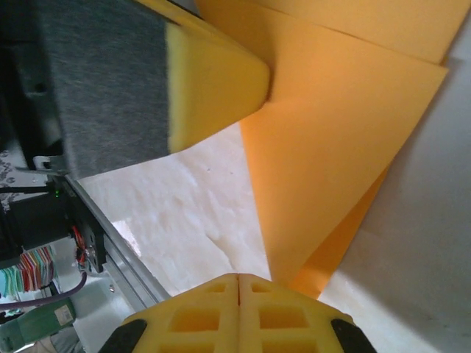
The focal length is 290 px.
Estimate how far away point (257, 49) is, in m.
0.101
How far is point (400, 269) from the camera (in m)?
0.083
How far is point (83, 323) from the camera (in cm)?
61.1
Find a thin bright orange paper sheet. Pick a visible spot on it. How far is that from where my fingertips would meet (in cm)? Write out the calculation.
Where the fingertips would meet: at (237, 288), depth ≈ 9.3 cm
Thin bright orange paper sheet: at (349, 98), depth ≈ 8.2 cm
Ahead = object depth - fingertip depth = 8.2 - 9.3 = -1.1 cm
Right of the fingertips ≈ 3.2 cm
Down from the fingertips ≈ -5.8 cm
Straight-line distance = √(ahead² + right² + down²) = √((-1.1)² + 3.2² + (-5.8)²) = 6.7 cm
